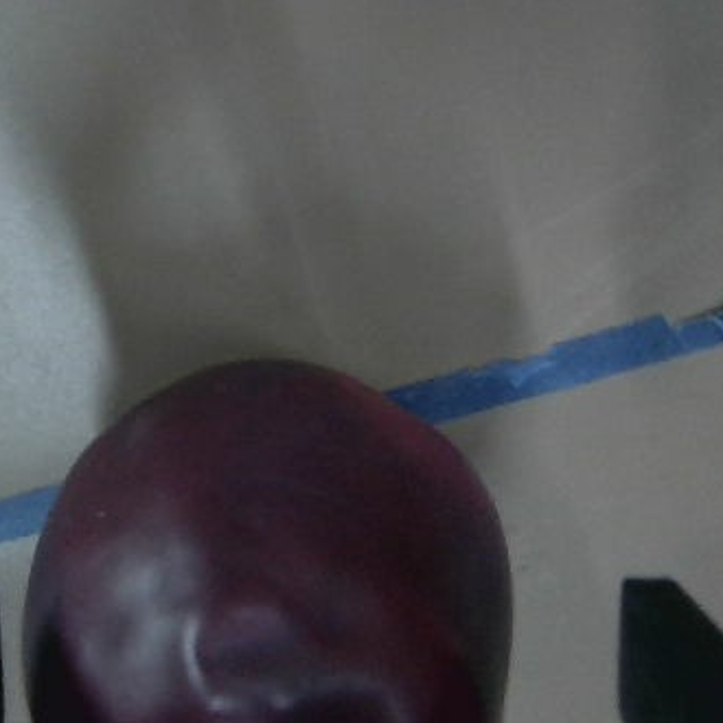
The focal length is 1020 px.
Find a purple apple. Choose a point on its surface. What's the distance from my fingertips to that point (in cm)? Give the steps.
Where the fingertips would meet: pixel (303, 608), depth ≈ 16.0 cm
Purple apple: pixel (270, 583), depth ≈ 12.6 cm
Forward = object depth - fingertip depth = 12.6 - 16.0 = -3.4 cm
Right of the fingertips ≈ -0.7 cm
Down from the fingertips ≈ -1.6 cm
Total distance = √(forward² + right² + down²) = √((-3.4)² + (-0.7)² + (-1.6)²) = 3.8 cm
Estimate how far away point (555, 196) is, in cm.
17.3
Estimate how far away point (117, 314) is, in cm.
18.0
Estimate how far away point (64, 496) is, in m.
0.155
